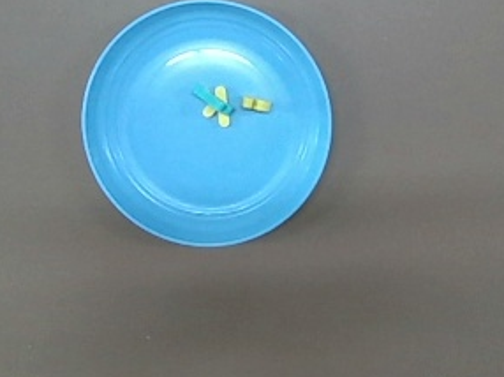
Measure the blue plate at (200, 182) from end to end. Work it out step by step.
Real size: about 19.6 cm
Opposite edges: (83, 123), (330, 123)
Size in pixels = 330 - 83 = 247 px
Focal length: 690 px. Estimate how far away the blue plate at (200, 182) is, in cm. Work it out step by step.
Distance from the camera = focal length * real size / size in pixels = 690 * 19.6 / 247 = 54.8 cm
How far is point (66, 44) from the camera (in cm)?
55.7
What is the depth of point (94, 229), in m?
0.58
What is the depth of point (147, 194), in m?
0.56
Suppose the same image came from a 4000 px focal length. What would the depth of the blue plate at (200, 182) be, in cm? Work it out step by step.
Distance from the camera = focal length * real size / size in pixels = 4000 * 19.6 / 247 = 317.4 cm
